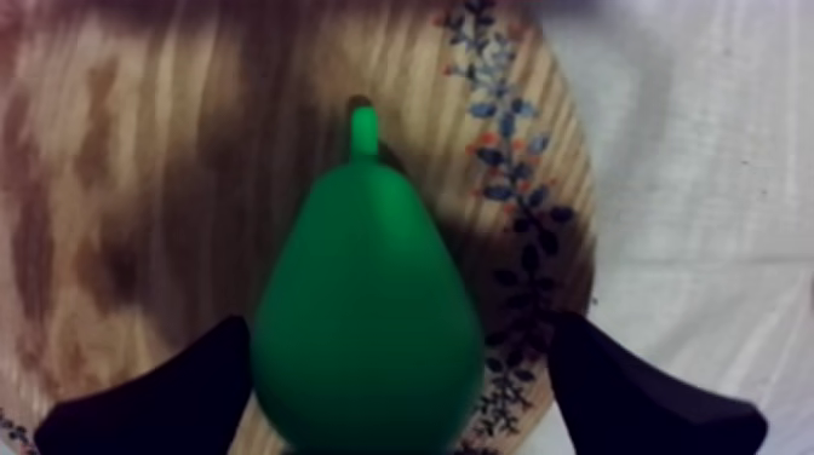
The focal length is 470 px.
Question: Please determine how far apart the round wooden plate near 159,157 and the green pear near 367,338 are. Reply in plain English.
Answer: Taking depth into account, the round wooden plate near 159,157 and the green pear near 367,338 are 0.090 metres apart.

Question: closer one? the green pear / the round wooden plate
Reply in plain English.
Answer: Of the green pear and the round wooden plate, nearest the camera position is the green pear.

